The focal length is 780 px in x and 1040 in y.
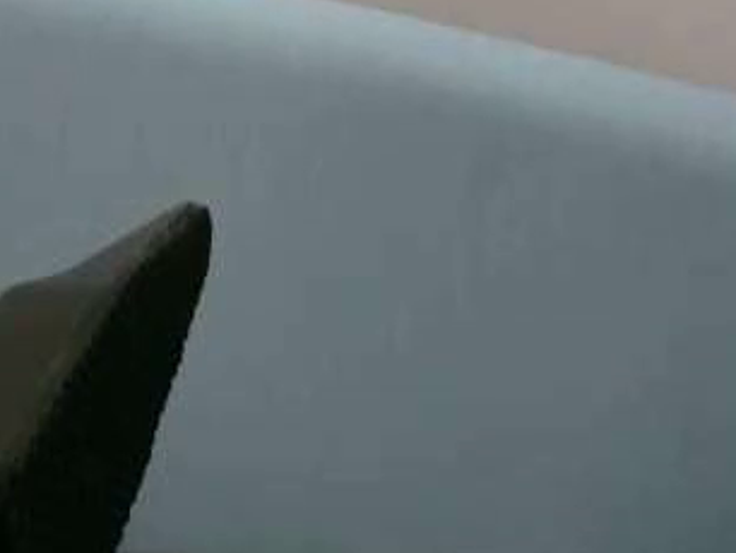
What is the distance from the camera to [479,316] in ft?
1.138

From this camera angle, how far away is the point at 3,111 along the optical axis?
0.338 m

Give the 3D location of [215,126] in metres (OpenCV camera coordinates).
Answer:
(-0.063, -0.048, 0.335)

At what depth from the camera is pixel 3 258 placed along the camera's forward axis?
35.1cm

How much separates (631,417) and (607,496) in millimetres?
33

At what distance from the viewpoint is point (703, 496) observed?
36.5cm

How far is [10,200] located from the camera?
34.5 cm

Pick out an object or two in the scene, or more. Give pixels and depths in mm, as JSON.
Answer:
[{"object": "backrest", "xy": [412, 287], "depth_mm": 346}]

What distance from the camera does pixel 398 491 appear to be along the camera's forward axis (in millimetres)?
369

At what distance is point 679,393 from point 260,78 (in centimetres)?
21.8

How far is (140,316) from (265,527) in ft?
0.951

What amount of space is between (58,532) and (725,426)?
340 millimetres

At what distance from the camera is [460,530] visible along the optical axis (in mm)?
372

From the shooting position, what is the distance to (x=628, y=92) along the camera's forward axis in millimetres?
340

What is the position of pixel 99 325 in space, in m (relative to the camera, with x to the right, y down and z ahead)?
(-0.030, 0.004, 0.092)
